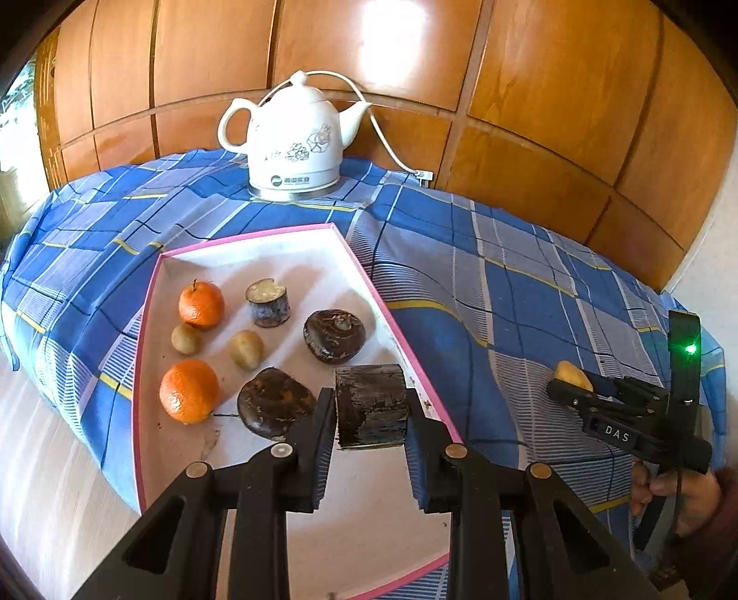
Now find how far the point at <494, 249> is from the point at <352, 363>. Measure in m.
0.295 meters
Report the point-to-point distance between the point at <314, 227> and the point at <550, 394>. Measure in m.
0.283 meters
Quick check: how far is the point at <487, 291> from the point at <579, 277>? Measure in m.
0.251 meters
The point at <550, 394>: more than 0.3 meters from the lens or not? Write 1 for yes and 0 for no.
0
